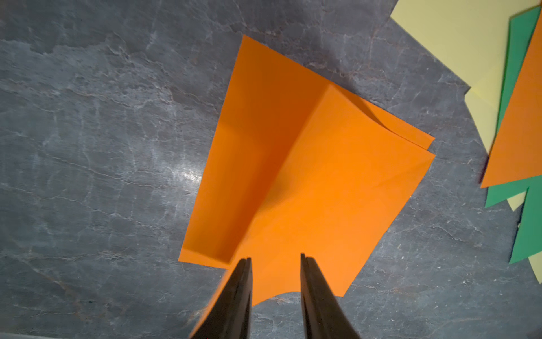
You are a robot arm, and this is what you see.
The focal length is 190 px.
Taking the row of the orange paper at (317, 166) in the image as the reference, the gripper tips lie below it.
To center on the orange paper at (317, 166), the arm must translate right.
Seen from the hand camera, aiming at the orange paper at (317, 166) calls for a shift up.
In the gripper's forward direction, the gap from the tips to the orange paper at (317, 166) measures 9 centimeters.
